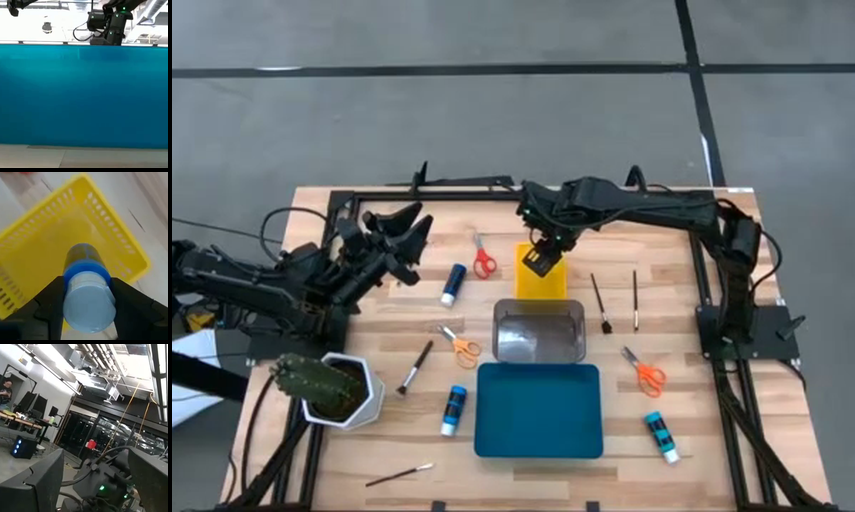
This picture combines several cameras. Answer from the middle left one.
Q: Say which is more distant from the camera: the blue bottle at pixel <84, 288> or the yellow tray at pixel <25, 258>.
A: yellow tray
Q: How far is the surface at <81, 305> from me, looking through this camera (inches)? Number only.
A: 3.5
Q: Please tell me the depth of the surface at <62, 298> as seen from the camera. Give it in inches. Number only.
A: 3.3
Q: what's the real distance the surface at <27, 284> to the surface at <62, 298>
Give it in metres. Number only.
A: 0.157
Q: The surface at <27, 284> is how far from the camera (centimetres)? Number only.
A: 22.8
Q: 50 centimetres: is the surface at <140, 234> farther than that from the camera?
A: Nope
